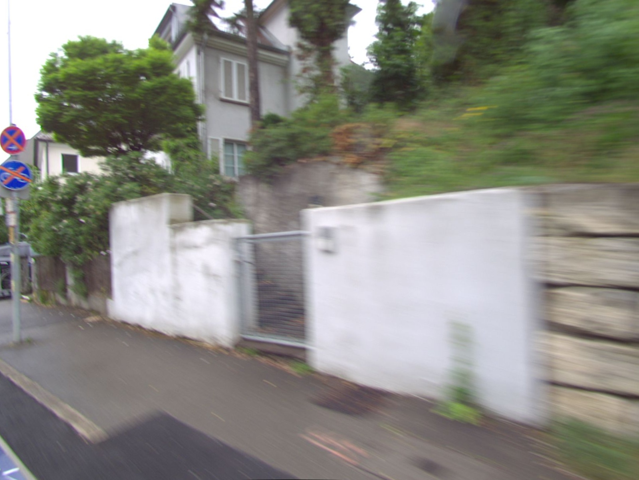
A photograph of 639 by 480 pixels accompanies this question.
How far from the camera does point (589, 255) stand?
2656 mm

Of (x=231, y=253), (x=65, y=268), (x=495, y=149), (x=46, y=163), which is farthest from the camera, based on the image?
(x=46, y=163)

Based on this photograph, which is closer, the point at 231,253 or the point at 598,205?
the point at 598,205

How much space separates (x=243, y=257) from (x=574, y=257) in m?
3.40

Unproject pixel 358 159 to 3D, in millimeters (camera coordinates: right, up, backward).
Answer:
(538, 1110, -5653)

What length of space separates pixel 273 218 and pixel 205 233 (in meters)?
1.85

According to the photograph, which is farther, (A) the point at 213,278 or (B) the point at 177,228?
(B) the point at 177,228

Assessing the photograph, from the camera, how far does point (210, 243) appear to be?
490 cm

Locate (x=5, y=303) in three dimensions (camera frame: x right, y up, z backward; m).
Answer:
(-7.98, -1.58, -9.63)

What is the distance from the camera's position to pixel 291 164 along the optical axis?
6478mm

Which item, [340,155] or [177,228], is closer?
[177,228]

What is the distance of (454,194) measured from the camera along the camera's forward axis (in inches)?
121

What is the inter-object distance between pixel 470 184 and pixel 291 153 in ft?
11.9

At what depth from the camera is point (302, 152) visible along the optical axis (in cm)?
681

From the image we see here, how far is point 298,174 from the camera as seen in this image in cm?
637

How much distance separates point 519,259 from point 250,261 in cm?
305

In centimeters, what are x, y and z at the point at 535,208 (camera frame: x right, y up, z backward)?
(146, 21, -281)

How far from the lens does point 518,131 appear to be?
13.9 ft

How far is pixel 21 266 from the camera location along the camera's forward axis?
10.2 metres

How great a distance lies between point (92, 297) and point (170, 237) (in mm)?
2998

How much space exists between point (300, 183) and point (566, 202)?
4143 mm

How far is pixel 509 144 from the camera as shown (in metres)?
4.22

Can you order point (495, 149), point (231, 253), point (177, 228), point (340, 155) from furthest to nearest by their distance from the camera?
point (340, 155) → point (177, 228) → point (231, 253) → point (495, 149)
